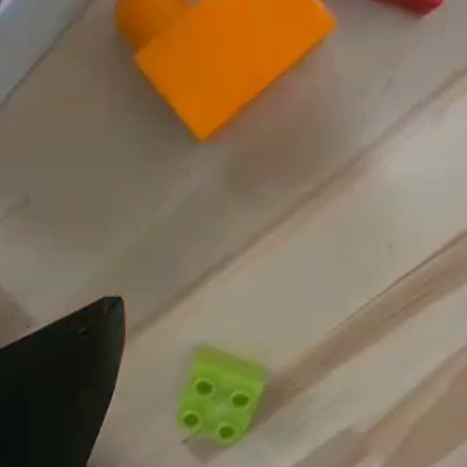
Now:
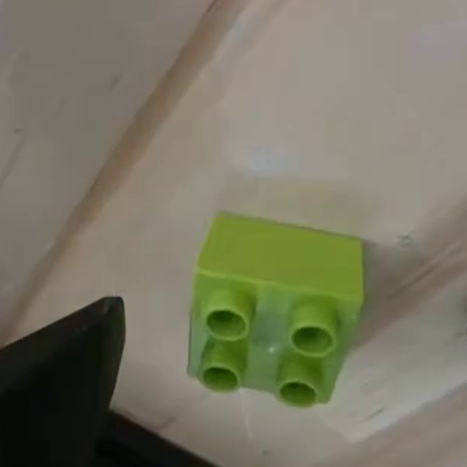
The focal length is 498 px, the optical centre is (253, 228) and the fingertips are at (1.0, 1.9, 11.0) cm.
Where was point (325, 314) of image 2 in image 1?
[248, 389]
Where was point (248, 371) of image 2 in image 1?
[206, 418]
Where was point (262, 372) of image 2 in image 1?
[212, 420]
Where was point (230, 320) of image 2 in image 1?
[205, 387]
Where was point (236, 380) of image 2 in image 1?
[198, 422]
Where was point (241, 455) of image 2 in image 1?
out of view
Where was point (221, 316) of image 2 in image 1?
[202, 384]
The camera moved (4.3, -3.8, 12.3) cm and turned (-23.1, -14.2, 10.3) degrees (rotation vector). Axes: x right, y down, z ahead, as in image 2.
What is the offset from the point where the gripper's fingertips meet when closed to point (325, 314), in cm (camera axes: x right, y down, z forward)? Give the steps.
In image 1: (248, 389)
Lens distortion: small
With the camera's turn undone = (248, 389) rotated by (23.1, 14.2, -10.3) degrees = (383, 172)
Disparity in y = 172 - 314 = -142 px
Pixels from centre = 172 - 228 = -56 px
Depth = (focal length · move down - pixels from centre · move ahead) / disparity = (498 · (-3.8) - (-56) · 12.3) / (-142) = (-1892.4 - (-688.8)) / (-142) = -1203.6 / (-142) = 8.5 cm
Right of the camera = (x - centre x) · depth / focal length = (325 - 253) · 8.5 / 498 = 1.2 cm
Down from the camera = (y - centre y) · depth / focal length = (314 - 228) · 8.5 / 498 = 1.5 cm
From the fingertips = (right, down, depth) - fingertips = (1.2, 1.5, 8.5) - (1.0, 1.9, 11.0) = (0.2, -0.4, -2.5) cm
Between the fingers? maybe
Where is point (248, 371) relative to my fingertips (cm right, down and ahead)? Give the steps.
In image 1: (206, 418)
Lens distortion: small
With the camera's turn undone = (206, 418) rotated by (23.1, 14.2, -10.3) degrees = (346, 204)
Disparity in y = 204 - 371 = -167 px
Pixels from centre = 204 - 228 = -24 px
Depth = (focal length · move down - pixels from centre · move ahead) / disparity = (498 · (-3.8) - (-24) · 12.3) / (-167) = (-1892.4 - (-295.2)) / (-167) = -1597.2 / (-167) = 9.6 cm
Right of the camera = (x - centre x) · depth / focal length = (248 - 253) · 9.6 / 498 = -0.1 cm
Down from the camera = (y - centre y) · depth / focal length = (371 - 228) · 9.6 / 498 = 2.8 cm
From the fingertips = (right, down, depth) - fingertips = (-0.1, 2.8, 9.6) - (1.0, 1.9, 11.0) = (-1.1, 0.9, -1.4) cm
Between the fingers? yes
